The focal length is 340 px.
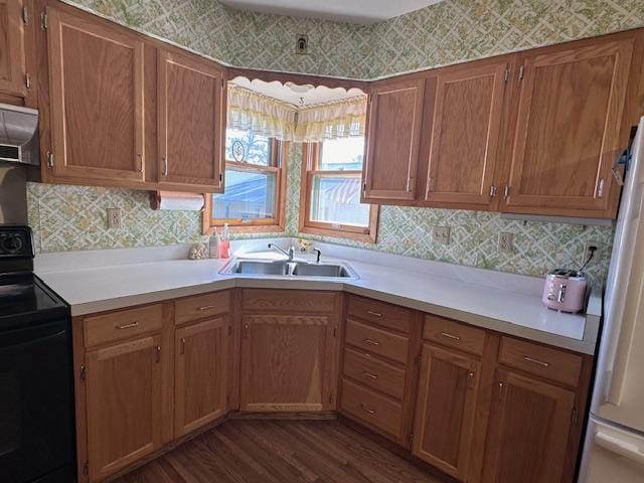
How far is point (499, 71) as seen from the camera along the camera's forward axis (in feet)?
5.71

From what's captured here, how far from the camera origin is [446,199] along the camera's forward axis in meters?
1.96

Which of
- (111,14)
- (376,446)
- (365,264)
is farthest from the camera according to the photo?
(365,264)

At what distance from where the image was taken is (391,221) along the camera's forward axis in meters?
2.57

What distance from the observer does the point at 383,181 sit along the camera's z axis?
2.21 metres

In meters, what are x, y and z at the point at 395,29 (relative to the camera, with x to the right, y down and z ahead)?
(0.45, -1.29, 2.11)

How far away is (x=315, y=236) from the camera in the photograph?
3.05 metres

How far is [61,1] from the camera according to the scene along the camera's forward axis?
58.8 inches

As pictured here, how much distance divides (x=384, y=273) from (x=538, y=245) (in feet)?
2.99

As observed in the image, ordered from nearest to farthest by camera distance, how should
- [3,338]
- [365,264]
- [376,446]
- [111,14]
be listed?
[3,338] < [111,14] < [376,446] < [365,264]

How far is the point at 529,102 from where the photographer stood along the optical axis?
5.44 ft

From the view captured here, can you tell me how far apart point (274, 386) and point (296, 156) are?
6.40 ft

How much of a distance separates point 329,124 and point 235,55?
38.0 inches

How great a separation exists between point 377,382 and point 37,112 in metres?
2.11

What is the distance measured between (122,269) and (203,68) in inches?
50.1

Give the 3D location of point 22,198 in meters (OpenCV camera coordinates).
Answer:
(-1.50, -0.21, 1.72)

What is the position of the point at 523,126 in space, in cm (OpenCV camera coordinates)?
(98, -56, 168)

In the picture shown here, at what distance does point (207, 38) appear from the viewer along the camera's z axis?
6.61 feet

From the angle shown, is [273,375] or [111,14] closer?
[111,14]

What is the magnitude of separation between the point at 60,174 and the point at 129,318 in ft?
2.41

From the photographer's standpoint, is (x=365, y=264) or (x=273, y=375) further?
(x=365, y=264)

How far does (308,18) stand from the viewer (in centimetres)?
214
